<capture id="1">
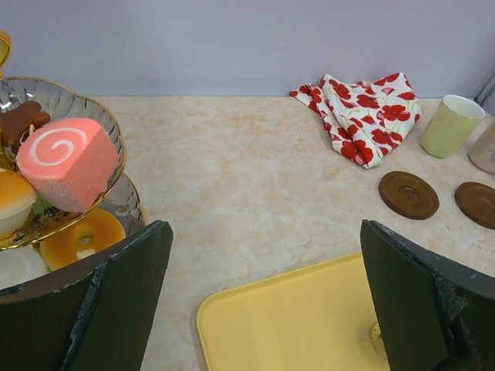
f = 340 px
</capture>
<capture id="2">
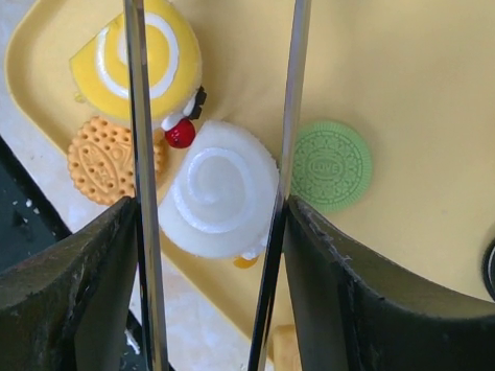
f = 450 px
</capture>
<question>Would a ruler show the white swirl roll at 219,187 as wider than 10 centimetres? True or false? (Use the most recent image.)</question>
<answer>False.</answer>
